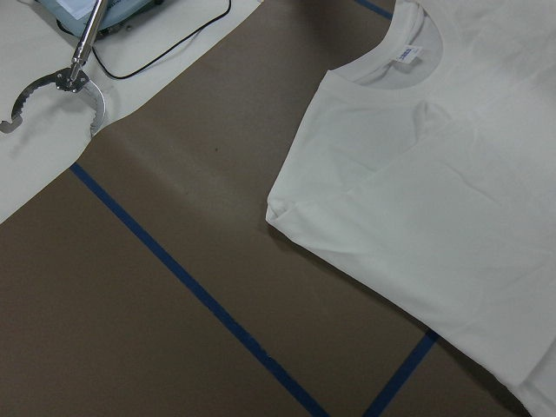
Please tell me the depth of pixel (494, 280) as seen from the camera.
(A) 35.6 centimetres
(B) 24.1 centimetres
A
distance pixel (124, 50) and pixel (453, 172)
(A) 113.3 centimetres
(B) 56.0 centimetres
B
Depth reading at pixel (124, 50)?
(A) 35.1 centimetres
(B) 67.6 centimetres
B
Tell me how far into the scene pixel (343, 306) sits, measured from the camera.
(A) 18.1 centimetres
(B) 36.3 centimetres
B
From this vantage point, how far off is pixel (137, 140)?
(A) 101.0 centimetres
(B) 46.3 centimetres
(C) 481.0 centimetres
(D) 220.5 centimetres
B
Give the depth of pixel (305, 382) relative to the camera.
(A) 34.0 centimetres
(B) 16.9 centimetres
A
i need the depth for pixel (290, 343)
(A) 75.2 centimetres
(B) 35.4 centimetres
B
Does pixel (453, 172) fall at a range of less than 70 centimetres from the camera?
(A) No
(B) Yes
B
